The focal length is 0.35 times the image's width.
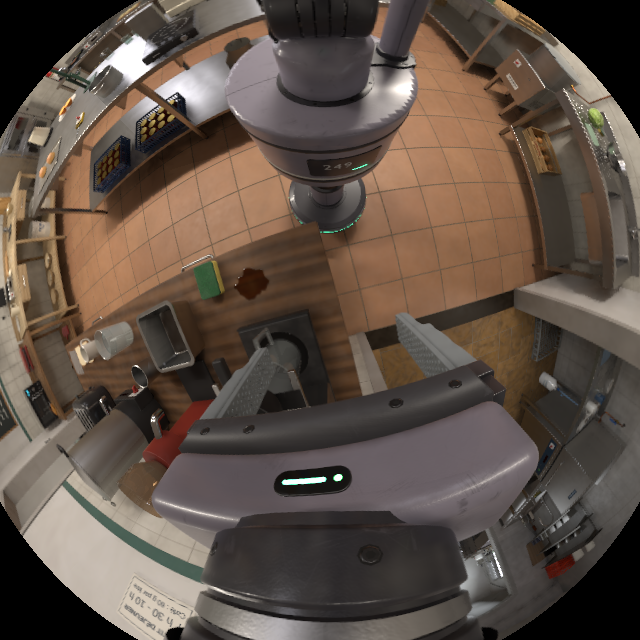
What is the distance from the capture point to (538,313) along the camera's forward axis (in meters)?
1.094

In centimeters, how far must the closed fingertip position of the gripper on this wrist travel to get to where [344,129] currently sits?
30.2

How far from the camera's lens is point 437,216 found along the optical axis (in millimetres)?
1260

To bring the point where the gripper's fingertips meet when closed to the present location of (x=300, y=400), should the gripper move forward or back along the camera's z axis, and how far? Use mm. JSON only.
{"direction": "forward", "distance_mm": 181}

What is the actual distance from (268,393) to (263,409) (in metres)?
0.064

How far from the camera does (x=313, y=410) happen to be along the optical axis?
0.071 metres

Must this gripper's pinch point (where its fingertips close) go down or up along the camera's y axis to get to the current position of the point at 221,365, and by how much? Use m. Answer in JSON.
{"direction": "down", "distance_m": 0.043}

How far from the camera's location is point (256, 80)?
0.205 meters

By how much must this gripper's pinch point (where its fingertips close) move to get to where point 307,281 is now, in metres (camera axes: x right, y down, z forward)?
(-0.043, -0.119, 0.375)

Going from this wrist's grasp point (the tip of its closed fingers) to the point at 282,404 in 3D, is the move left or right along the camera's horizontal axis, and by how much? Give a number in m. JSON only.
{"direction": "left", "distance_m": 0.077}

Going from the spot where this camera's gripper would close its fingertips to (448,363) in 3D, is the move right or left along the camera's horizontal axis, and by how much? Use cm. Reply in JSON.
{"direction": "right", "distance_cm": 4.8}

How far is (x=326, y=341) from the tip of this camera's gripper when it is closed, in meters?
0.420

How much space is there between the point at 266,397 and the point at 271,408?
28 mm

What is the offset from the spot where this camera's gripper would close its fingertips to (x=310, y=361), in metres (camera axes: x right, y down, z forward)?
(-0.036, 0.089, 0.394)

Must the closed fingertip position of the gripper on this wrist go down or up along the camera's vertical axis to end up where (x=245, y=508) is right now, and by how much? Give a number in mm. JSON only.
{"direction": "down", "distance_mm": 24}

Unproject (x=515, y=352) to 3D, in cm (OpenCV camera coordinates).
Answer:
(185.1, 30.8, 150.9)

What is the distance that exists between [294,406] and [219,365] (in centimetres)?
15.7

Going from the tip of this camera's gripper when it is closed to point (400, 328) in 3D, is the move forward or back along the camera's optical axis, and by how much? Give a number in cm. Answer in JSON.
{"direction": "back", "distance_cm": 2.2}

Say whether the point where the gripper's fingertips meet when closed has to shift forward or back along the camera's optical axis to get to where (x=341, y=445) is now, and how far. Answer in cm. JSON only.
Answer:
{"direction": "back", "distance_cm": 12.9}

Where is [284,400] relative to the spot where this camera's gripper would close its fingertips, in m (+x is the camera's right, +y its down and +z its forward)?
(-0.073, 0.120, 0.182)
